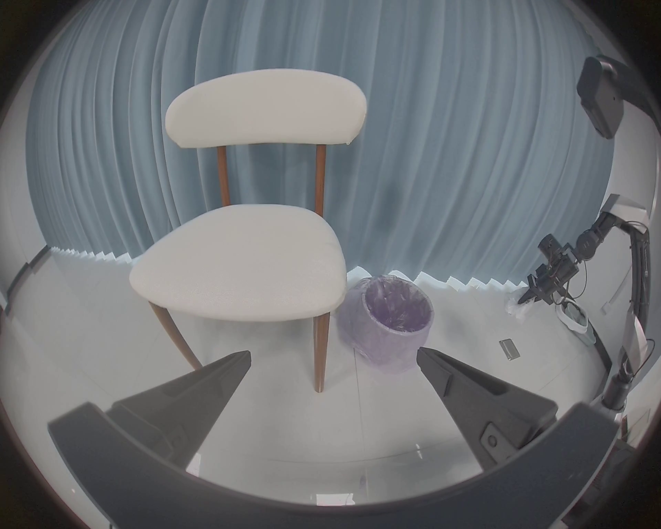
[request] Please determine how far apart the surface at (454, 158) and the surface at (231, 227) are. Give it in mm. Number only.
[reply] 807
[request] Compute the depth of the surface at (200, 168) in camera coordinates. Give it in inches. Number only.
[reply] 19.8
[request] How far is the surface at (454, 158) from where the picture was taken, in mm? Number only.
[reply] 555
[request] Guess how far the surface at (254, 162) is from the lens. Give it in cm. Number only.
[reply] 53.7
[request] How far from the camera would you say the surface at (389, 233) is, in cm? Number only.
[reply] 72.8
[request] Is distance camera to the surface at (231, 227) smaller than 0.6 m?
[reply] Yes.
